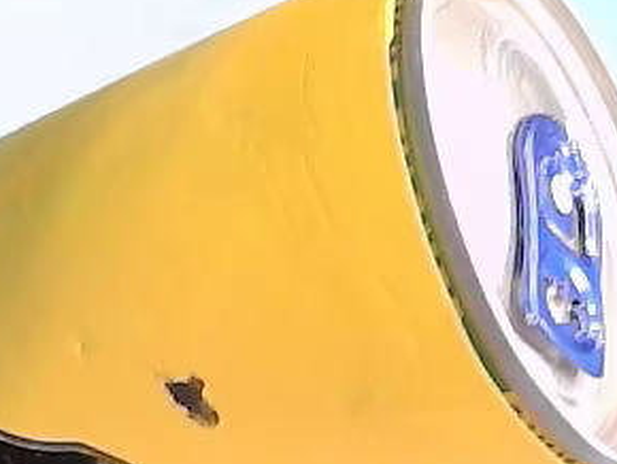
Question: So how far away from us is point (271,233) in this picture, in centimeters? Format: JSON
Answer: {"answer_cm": 11.6}

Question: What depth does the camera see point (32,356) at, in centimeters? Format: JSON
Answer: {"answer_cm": 13.1}

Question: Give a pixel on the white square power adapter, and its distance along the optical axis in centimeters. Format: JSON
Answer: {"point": null, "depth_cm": null}

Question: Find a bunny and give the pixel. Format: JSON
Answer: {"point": null}

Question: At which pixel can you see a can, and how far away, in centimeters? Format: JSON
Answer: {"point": [252, 254], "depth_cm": 11.7}

